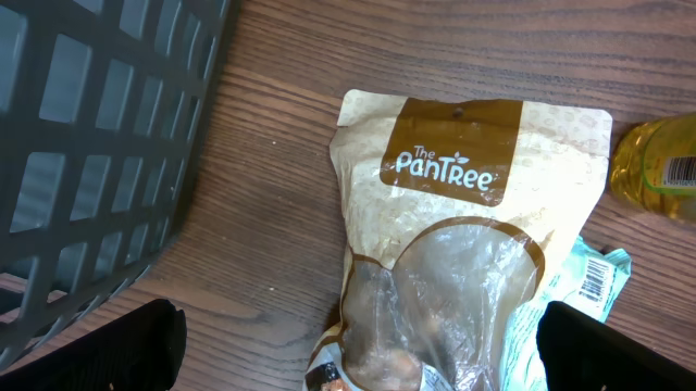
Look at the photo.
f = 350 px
The side of the gripper that the teal packet near [596, 284] is on is the right.
